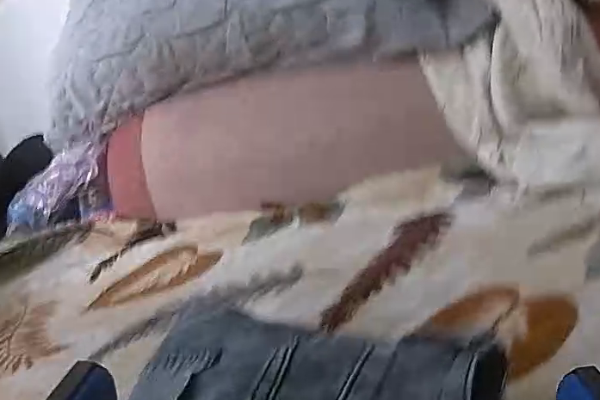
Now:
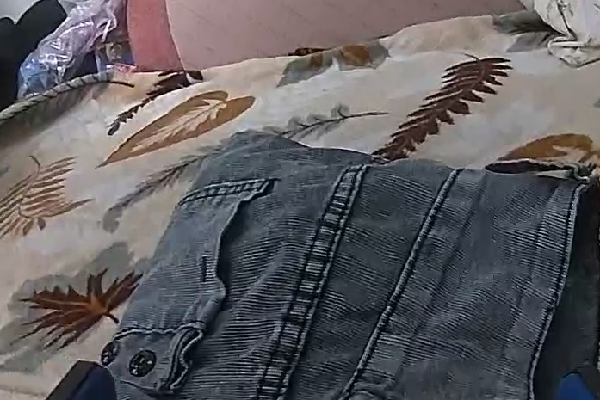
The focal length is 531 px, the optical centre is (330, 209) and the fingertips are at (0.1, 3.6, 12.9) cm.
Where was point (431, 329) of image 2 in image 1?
out of view
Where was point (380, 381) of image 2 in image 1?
out of view
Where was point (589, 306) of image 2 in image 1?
out of view
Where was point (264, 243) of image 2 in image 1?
out of view
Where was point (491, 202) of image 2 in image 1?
[400, 372]
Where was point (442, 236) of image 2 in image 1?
out of view
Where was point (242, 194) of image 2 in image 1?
[195, 365]
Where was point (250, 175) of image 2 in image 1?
[203, 346]
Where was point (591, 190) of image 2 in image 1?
[491, 356]
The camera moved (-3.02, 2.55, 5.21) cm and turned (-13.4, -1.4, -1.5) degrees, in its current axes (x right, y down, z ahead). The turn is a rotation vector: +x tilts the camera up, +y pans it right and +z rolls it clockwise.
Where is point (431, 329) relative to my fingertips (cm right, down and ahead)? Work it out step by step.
In image 1: out of view, so can't triangulate
Estimated depth ≈ 20.9 cm
Right of the camera ≈ 4.1 cm
Down from the camera ≈ 4.9 cm
Offset = (right, down, depth) - fingertips = (4.1, 4.9, 20.9) - (0.1, 3.6, 12.9) = (4.0, 1.3, 8.0) cm
Would closing now pinch that exact spot? no
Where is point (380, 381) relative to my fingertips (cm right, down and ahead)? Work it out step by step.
In image 1: out of view, so can't triangulate
Estimated depth ≈ 18.9 cm
Right of the camera ≈ 1.8 cm
Down from the camera ≈ 6.4 cm
Offset = (right, down, depth) - fingertips = (1.8, 6.4, 18.9) - (0.1, 3.6, 12.9) = (1.7, 2.8, 6.0) cm
Would closing now pinch that exact spot? no
